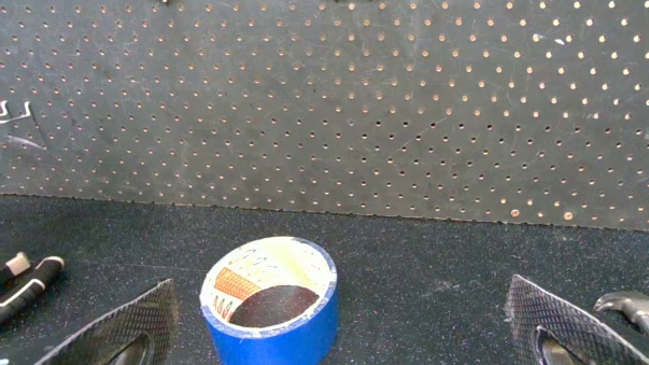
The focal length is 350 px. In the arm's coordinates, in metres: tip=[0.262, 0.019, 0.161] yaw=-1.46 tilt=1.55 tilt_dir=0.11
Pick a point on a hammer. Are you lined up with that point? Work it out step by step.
Hammer: pixel (640, 307)
Spot straight below the gripper: below the picture
Offset right in the picture ≈ 0.217 m
Offset up in the picture ≈ 0.109 m
Picture right, in the arm's axes = (cos(yaw), sin(yaw)) = (cos(-1.46), sin(-1.46)) = (0.111, -0.994)
Picture up, in the arm's axes = (-sin(yaw), cos(yaw)) = (0.994, 0.111)
Move = offset right × picture right + offset up × picture up = 0.217 × (0.111, -0.994) + 0.109 × (0.994, 0.111) = (0.132, -0.204) m
New position = tip + move = (0.262, 0.019) + (0.132, -0.204) = (0.394, -0.185) m
Length of the move = √(0.132² + (-0.204)²) = 0.243 m
Lined up (within 0.02 m)? 0.243 ≥ 0.02, so no
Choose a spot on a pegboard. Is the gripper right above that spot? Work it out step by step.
Pegboard: pixel (432, 106)
Spot straight below the gripper: below the picture
Offset right in the picture ≈ 0.077 m
Offset up in the picture ≈ 0.238 m
Picture right, in the arm's axes = (cos(yaw), sin(yaw)) = (cos(-1.46), sin(-1.46)) = (0.111, -0.994)
Picture up, in the arm's axes = (-sin(yaw), cos(yaw)) = (0.994, 0.111)
Move = offset right × picture right + offset up × picture up = 0.077 × (0.111, -0.994) + 0.238 × (0.994, 0.111) = (0.245, -0.050) m
New position = tip + move = (0.262, 0.019) + (0.245, -0.050) = (0.507, -0.031) m
Length of the move = √(0.245² + (-0.050)²) = 0.250 m
Lined up (within 0.02 m)? 0.250 ≥ 0.02, so no
